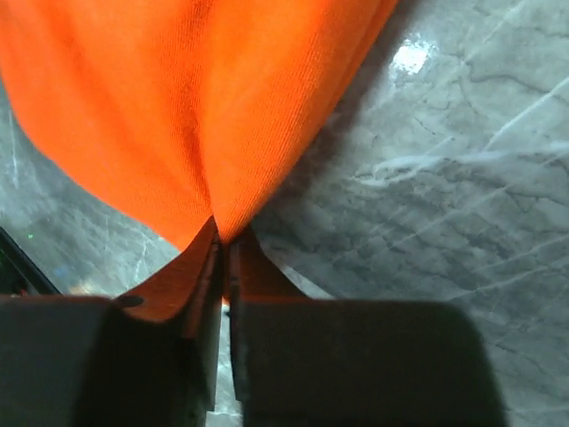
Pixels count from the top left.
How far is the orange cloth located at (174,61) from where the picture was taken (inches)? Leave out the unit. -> 4.6
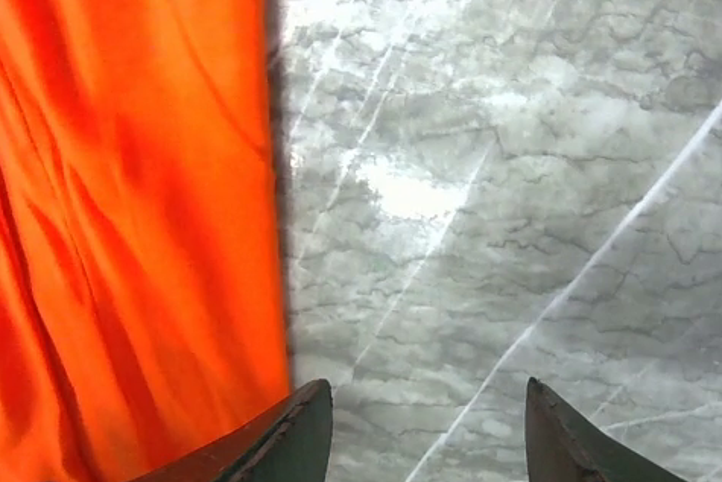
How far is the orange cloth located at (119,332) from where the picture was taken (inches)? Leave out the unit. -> 8.9
